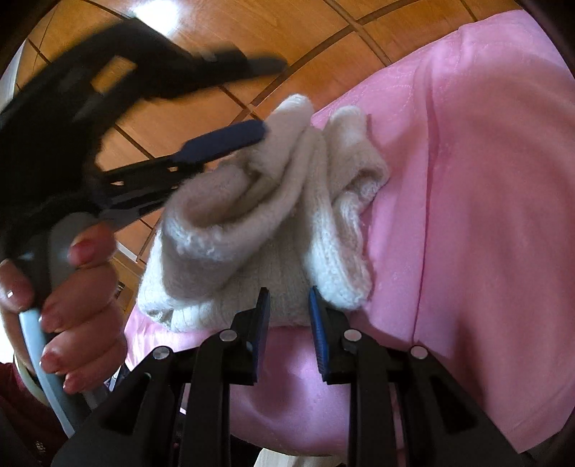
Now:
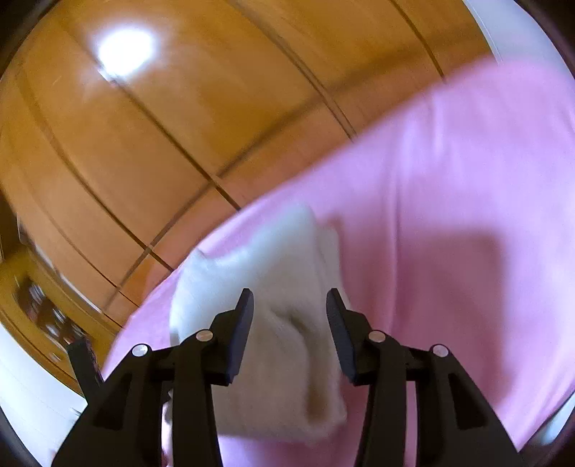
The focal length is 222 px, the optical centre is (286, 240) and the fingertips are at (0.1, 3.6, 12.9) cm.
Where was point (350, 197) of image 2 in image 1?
[382, 97]
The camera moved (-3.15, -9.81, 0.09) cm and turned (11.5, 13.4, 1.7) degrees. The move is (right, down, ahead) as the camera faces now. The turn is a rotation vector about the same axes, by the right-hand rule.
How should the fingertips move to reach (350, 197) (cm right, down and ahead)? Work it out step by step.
Same point in image 1: (382, 97)
Lens distortion: too large to triangulate
Depth by eye ≈ 33.0 cm
Right of the camera ≈ 10.0 cm
Down from the camera ≈ -6.8 cm
From the fingertips = (right, down, depth) - fingertips = (10.0, -6.8, 33.0) - (0.1, 3.6, 12.9) = (9.9, -10.4, 20.1) cm
Between the fingers? no
